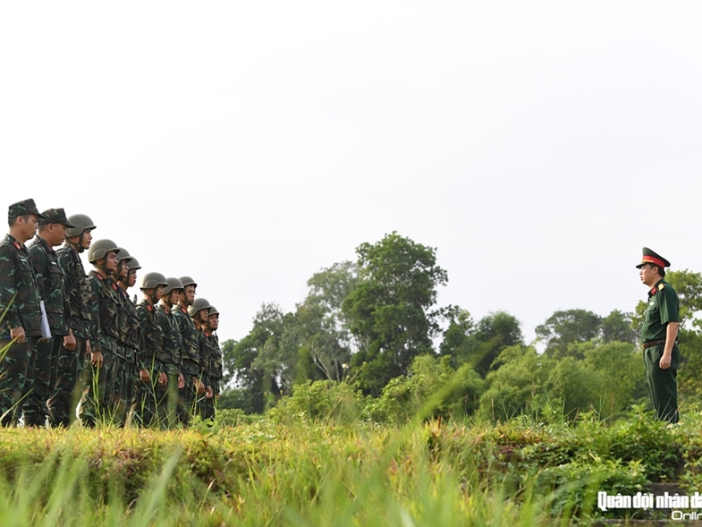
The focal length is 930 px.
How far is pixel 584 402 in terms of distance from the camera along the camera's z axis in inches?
1370

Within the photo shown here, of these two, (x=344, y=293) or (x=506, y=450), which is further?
(x=344, y=293)

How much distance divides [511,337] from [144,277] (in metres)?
42.0

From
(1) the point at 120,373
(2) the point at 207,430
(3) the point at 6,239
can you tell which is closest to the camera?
(2) the point at 207,430

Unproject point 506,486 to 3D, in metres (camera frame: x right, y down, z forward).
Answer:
(0.91, 1.31, 5.49)

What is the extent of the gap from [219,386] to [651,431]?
38.9 feet

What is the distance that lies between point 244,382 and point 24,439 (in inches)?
57.0

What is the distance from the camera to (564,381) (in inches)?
245

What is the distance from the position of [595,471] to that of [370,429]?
4.33ft

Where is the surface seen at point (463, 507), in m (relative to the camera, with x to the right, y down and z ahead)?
(0.47, 1.03, 3.93)

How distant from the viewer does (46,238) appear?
1013 centimetres

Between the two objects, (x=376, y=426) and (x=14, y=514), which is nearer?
(x=14, y=514)

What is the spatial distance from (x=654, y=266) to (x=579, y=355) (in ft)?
219

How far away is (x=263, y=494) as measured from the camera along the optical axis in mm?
4385

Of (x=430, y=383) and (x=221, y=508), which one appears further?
(x=221, y=508)

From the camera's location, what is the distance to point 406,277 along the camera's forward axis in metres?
60.1

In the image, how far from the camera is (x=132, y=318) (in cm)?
1270

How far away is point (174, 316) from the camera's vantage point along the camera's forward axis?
14.7m

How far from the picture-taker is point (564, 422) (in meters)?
7.46

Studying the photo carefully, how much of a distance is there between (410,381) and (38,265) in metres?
7.60

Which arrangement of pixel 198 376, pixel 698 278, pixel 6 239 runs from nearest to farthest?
1. pixel 6 239
2. pixel 198 376
3. pixel 698 278

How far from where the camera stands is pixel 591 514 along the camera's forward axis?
5.33 metres

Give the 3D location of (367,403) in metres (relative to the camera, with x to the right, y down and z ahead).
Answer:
(0.07, 0.62, 4.13)
